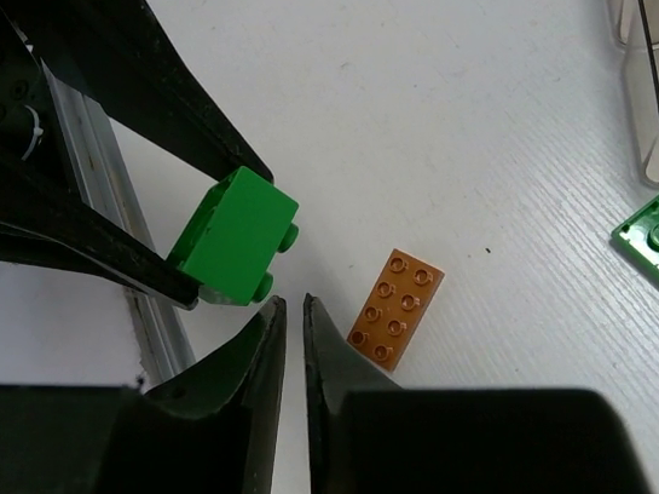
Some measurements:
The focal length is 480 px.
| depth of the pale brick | not in the image |
| farther one between pixel (x=296, y=262) and the orange brick | pixel (x=296, y=262) |
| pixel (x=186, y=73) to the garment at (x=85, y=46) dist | not visible |
